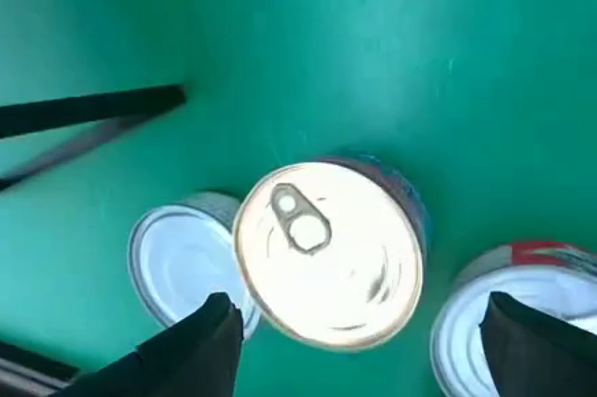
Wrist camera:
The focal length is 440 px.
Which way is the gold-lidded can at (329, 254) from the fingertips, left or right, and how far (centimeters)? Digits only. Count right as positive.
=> -0.6
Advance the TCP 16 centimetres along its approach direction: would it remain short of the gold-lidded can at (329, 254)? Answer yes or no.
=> No.
